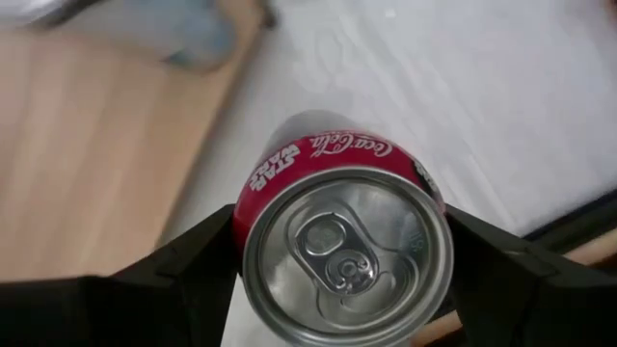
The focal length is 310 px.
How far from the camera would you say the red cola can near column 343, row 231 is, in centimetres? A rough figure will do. Around 8 centimetres
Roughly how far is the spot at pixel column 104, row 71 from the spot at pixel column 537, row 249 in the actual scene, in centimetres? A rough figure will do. Around 27 centimetres
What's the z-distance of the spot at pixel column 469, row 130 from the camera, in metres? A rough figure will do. Around 0.26 metres
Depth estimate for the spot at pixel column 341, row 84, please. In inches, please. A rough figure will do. Around 10 inches
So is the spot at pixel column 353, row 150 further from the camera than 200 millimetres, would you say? No
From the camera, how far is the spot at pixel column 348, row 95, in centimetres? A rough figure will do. Around 26 centimetres
